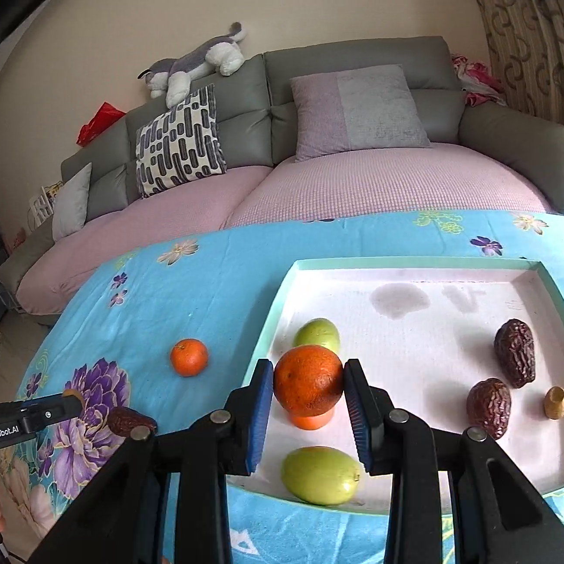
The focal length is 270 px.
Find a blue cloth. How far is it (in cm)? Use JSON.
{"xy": [211, 286], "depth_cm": 34.2}
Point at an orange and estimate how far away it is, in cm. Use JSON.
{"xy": [307, 375], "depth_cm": 11.3}
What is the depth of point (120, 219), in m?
0.765
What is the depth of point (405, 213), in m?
0.383
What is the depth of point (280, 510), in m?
0.141
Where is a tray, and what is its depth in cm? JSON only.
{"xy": [421, 322], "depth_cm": 23.2}
